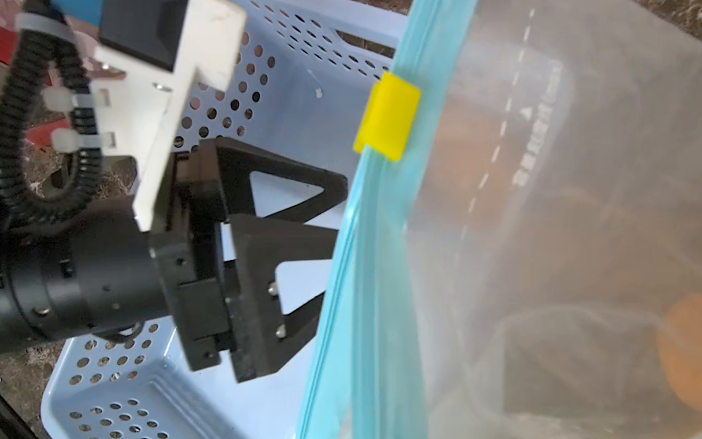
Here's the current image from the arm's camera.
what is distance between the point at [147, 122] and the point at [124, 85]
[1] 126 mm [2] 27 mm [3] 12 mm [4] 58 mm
[3]
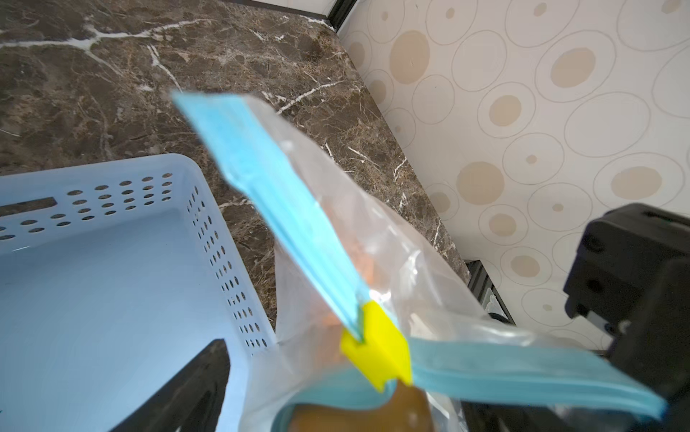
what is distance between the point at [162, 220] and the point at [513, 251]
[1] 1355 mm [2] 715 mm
[2]
